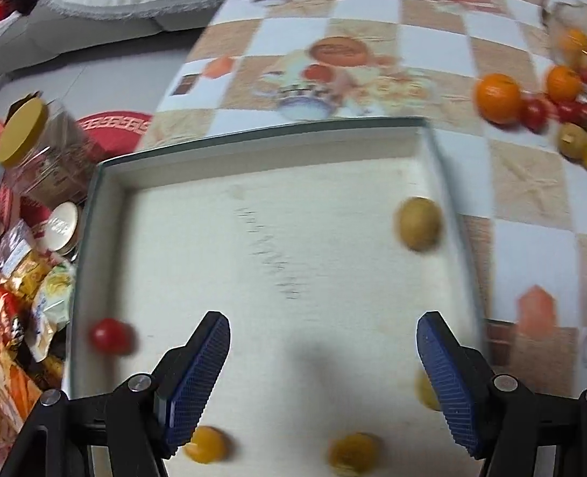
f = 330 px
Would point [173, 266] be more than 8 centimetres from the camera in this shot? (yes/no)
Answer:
yes
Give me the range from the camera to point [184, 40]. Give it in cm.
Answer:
115.7
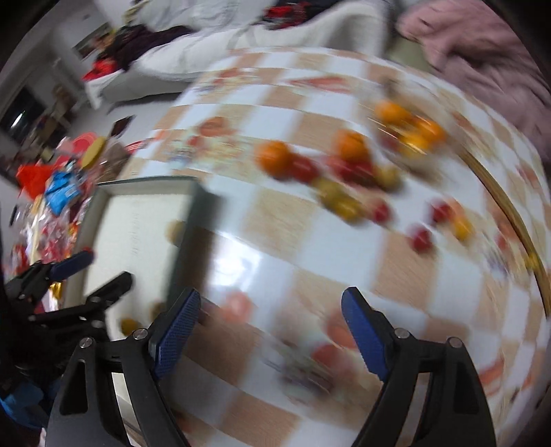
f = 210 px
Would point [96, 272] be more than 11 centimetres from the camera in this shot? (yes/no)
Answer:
yes
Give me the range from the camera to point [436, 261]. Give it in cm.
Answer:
15.4
